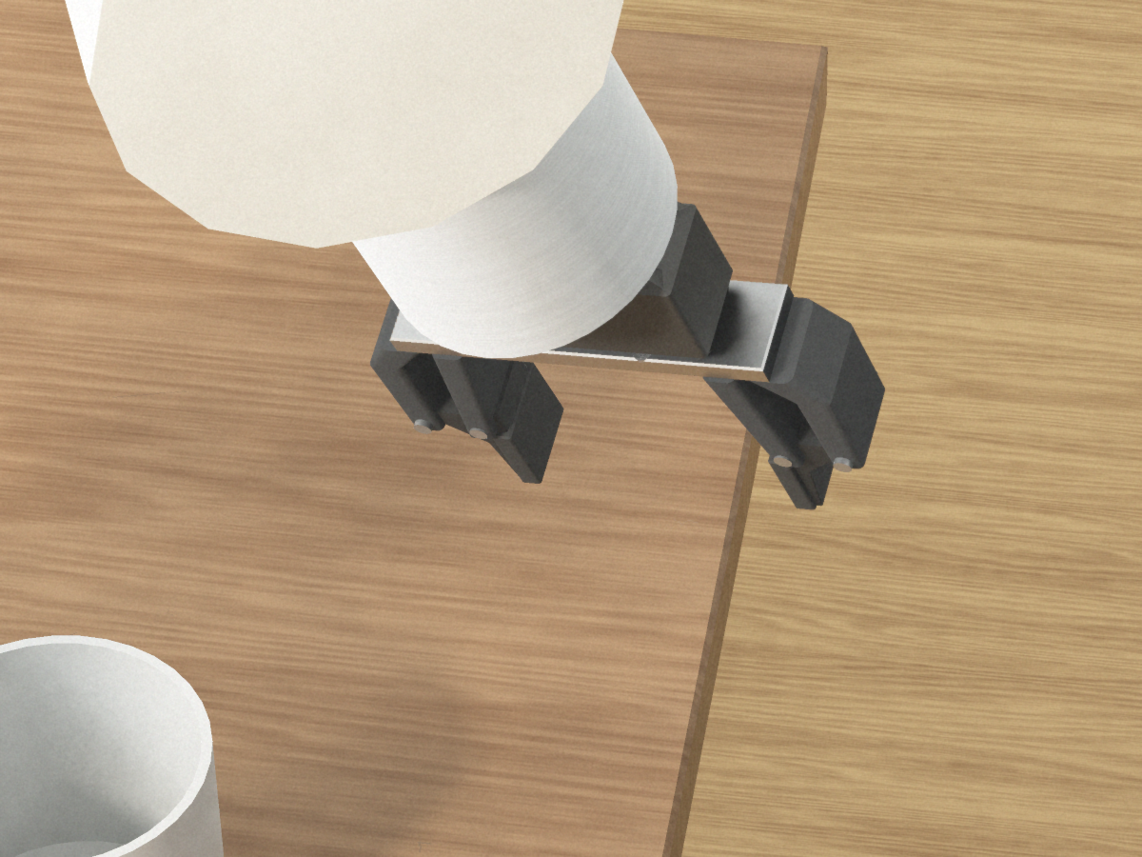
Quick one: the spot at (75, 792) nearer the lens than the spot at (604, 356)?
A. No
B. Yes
A

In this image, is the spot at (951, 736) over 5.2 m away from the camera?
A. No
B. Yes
A

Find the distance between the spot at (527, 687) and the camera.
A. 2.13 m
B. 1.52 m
B

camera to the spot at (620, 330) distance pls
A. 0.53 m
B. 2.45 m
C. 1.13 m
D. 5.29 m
C

